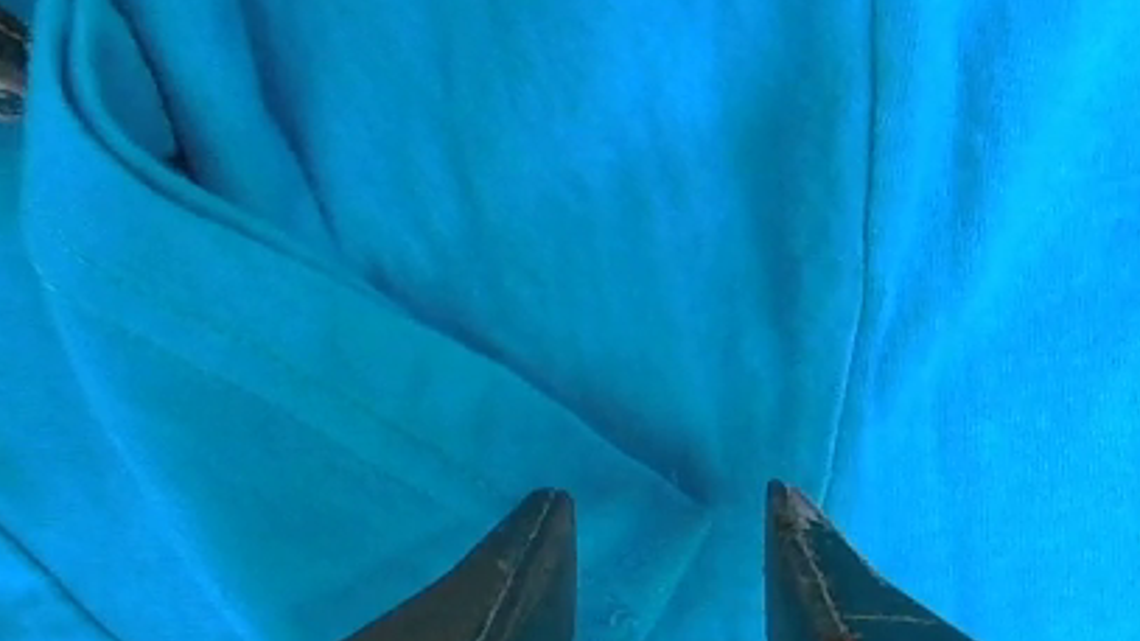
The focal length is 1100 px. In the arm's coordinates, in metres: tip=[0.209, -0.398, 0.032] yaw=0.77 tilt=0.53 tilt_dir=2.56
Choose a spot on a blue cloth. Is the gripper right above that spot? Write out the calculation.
Blue cloth: at (654, 110)
Spot straight below the gripper: (666, 513)
Gap right in the image ~ -0.002 m
Gap up in the image ~ 0.053 m
Image right, in the arm's axes = (cos(yaw), sin(yaw)) = (cos(0.77), sin(0.77)) = (0.718, 0.696)
Image up, in the arm's axes = (-sin(yaw), cos(yaw)) = (-0.696, 0.718)
Move = gap right * image right + gap up * image up = -0.002 * (0.718, 0.696) + 0.053 * (-0.696, 0.718) = (-0.038, 0.037) m
New position = tip + move = (0.209, -0.398) + (-0.038, 0.037) = (0.171, -0.361) m
Distance to move = sqrt((-0.038)**2 + 0.037**2) = 0.053 m
Lined up (within 0.02 m)? 0.053 >= 0.02, so no
